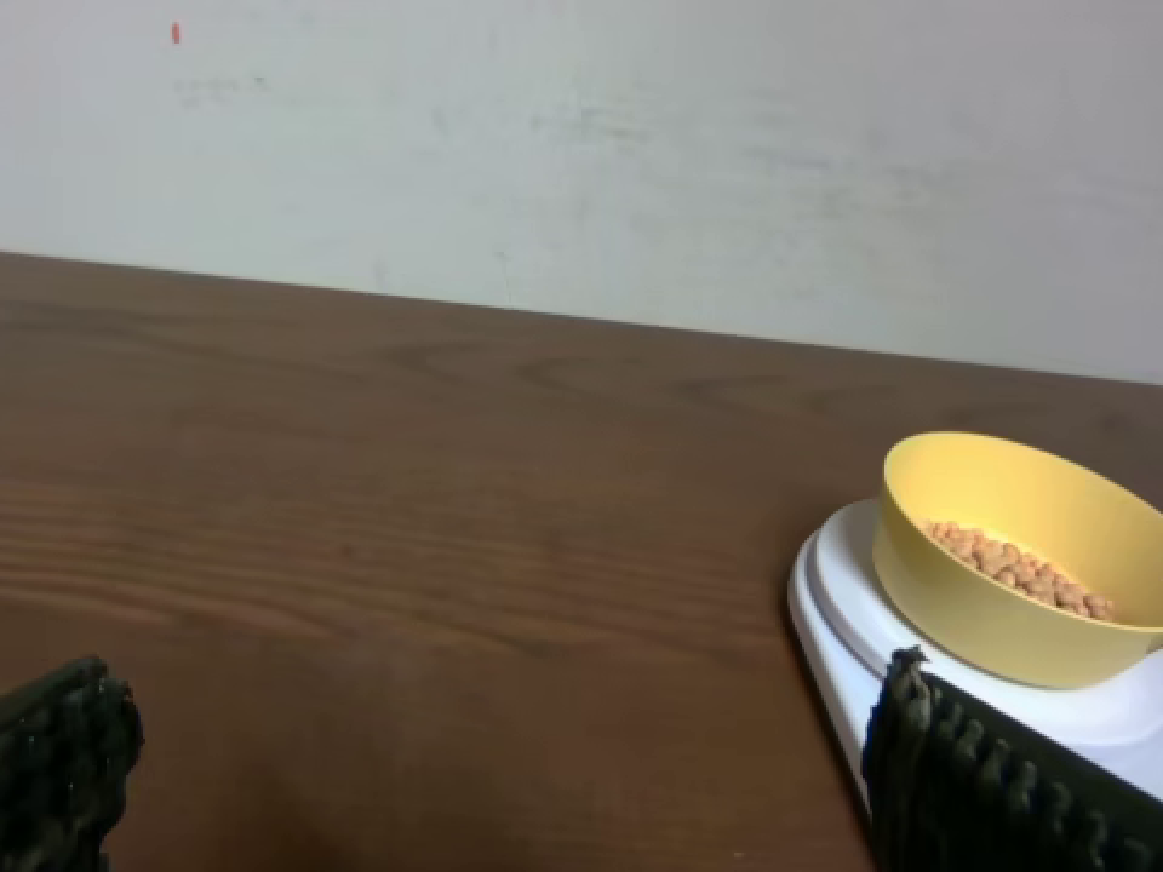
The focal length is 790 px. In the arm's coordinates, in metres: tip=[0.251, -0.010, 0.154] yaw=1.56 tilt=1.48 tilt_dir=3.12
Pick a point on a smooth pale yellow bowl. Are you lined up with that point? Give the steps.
Smooth pale yellow bowl: pixel (975, 480)
Going straight down, the gripper lands: below the picture
Offset right in the picture ≈ 0.226 m
Offset up in the picture ≈ 0.230 m
Picture right, in the arm's axes = (cos(yaw), sin(yaw)) = (cos(1.56), sin(1.56)) = (0.011, 1.000)
Picture up, in the arm's axes = (-sin(yaw), cos(yaw)) = (-1.000, 0.011)
Move = offset right × picture right + offset up × picture up = 0.226 × (0.011, 1.000) + 0.230 × (-1.000, 0.011) = (-0.228, 0.229) m
New position = tip + move = (0.251, -0.010) + (-0.228, 0.229) = (0.023, 0.219) m
Length of the move = √((-0.228)² + 0.229²) = 0.323 m
Lined up (within 0.02 m)? 0.323 ≥ 0.02, so no
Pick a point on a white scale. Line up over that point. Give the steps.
White scale: pixel (1120, 723)
Going straight down, the gripper lands: below the picture
Offset right in the picture ≈ 0.239 m
Offset up in the picture ≈ 0.124 m
Picture right, in the arm's axes = (cos(yaw), sin(yaw)) = (cos(1.56), sin(1.56)) = (0.011, 1.000)
Picture up, in the arm's axes = (-sin(yaw), cos(yaw)) = (-1.000, 0.011)
Move = offset right × picture right + offset up × picture up = 0.239 × (0.011, 1.000) + 0.124 × (-1.000, 0.011) = (-0.121, 0.240) m
New position = tip + move = (0.251, -0.010) + (-0.121, 0.240) = (0.130, 0.230) m
Length of the move = √((-0.121)² + 0.240²) = 0.269 m
Lined up already (within 0.02 m)? 0.269 ≥ 0.02, so no
